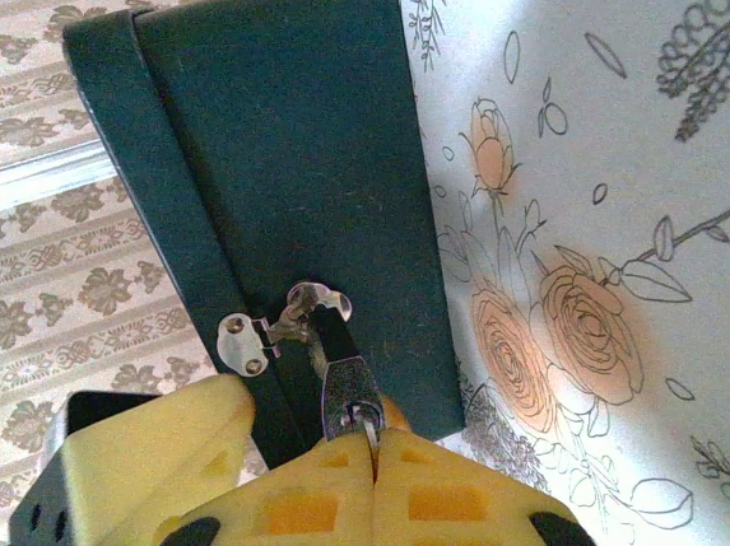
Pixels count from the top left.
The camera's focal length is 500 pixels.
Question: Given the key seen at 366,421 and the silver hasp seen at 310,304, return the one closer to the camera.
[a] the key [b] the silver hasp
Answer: a

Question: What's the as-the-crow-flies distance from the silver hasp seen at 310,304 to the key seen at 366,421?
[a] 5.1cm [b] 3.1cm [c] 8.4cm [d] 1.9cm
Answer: a

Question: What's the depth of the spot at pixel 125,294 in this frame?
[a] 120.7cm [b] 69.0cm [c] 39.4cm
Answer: b

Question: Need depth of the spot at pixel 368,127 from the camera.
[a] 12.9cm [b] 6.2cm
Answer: a

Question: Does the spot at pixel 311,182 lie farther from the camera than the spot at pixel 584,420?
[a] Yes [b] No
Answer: a

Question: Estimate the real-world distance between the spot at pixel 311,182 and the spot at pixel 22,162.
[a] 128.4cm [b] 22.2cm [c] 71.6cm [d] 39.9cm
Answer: c

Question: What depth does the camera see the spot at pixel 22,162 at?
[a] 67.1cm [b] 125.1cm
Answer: a

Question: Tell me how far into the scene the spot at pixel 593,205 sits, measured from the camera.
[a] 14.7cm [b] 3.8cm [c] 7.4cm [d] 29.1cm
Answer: c

